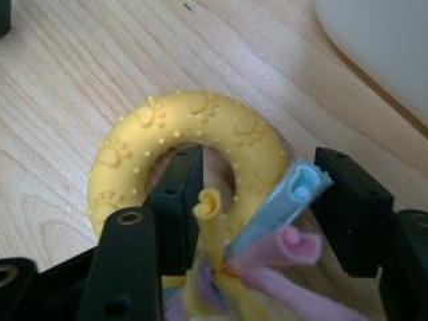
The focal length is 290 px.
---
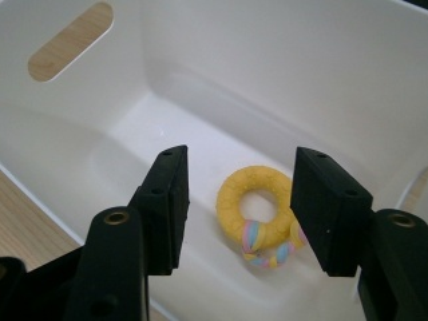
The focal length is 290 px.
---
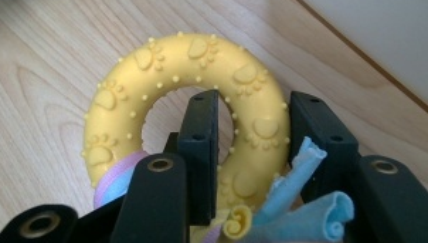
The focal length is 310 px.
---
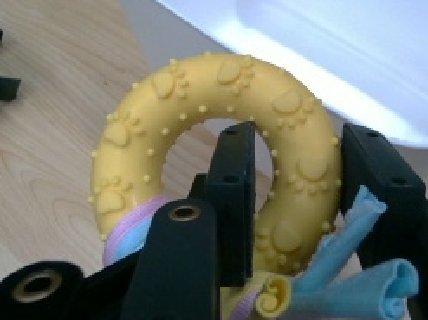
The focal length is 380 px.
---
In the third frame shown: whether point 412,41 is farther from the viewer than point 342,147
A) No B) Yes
B)

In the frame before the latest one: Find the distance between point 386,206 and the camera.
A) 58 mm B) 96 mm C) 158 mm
A)

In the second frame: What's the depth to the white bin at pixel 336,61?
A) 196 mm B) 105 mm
A)

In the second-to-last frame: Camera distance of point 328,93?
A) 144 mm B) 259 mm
A)

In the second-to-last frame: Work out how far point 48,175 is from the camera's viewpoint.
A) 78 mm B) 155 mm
B)

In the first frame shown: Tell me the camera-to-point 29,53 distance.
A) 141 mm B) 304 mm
A)

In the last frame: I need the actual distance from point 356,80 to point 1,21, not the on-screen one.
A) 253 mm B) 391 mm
B)

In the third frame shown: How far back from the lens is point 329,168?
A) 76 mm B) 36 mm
A)

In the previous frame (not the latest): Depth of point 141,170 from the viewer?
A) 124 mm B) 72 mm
B)

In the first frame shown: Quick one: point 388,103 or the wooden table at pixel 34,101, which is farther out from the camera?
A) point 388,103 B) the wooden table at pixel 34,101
B)

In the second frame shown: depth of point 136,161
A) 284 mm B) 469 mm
A)

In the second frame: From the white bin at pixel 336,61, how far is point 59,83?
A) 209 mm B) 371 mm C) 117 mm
A)

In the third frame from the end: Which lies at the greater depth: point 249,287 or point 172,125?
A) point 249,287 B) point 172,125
B)

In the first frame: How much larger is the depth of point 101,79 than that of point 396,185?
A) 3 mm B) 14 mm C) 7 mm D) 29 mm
D)

